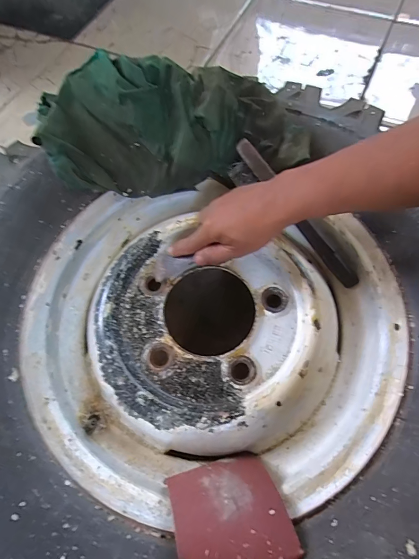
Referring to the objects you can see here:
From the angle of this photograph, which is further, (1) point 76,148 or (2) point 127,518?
(1) point 76,148

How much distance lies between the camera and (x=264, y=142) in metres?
0.435

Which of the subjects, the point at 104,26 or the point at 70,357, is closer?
the point at 70,357

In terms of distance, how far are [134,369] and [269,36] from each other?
3.002ft

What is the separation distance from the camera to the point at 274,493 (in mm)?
304

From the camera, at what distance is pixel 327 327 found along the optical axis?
37.6 cm

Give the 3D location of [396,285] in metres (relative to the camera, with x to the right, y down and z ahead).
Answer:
(0.220, 0.007, 0.380)

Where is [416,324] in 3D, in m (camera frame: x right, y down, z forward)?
(0.227, 0.049, 0.355)

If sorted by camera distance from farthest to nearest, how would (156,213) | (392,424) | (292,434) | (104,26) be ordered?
1. (104,26)
2. (156,213)
3. (292,434)
4. (392,424)

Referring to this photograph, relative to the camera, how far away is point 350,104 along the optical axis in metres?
0.473

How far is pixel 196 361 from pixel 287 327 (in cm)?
11.7

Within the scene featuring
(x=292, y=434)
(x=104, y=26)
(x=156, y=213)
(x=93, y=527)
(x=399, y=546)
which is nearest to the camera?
(x=399, y=546)

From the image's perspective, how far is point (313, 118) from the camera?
0.451m

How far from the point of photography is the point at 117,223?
0.477m

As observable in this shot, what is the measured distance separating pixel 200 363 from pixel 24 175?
34.3 centimetres

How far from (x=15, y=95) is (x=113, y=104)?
2.098 ft

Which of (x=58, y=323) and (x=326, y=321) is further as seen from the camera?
(x=58, y=323)

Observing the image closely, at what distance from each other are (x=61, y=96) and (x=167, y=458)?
1.647 feet

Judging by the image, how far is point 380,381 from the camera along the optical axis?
13.69 inches

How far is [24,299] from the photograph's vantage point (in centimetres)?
39.6

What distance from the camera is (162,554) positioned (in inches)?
11.02

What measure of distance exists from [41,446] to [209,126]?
1.354 feet

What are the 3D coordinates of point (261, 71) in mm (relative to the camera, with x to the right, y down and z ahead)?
(138, -551, 855)
